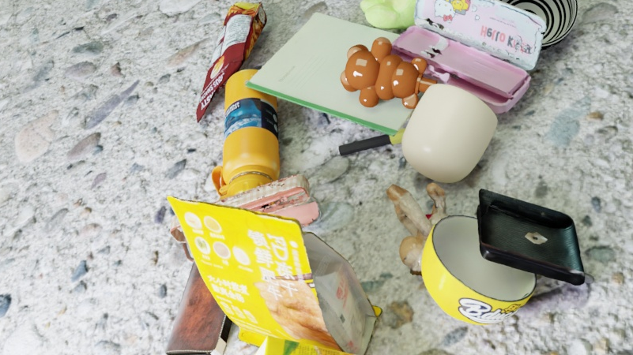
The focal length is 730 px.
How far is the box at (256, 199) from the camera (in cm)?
90.7
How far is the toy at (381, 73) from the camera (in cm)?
95.3
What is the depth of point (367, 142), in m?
0.958
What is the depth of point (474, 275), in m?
0.707
